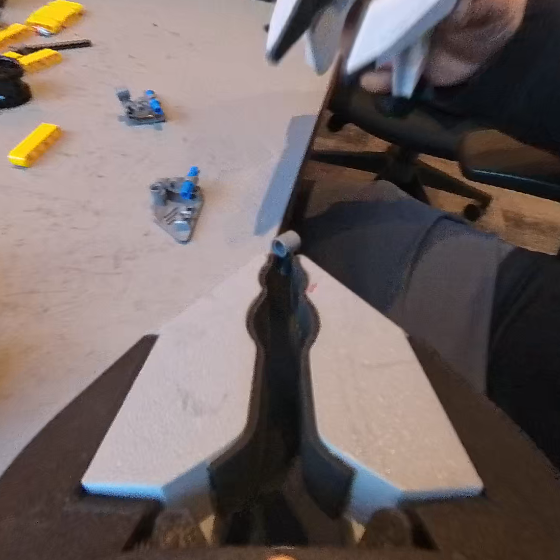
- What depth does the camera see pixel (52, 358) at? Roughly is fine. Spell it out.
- sixteen centimetres
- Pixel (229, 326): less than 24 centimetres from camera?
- yep
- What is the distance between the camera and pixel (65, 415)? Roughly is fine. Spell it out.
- eight centimetres
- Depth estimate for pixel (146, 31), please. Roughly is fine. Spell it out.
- thirty-eight centimetres
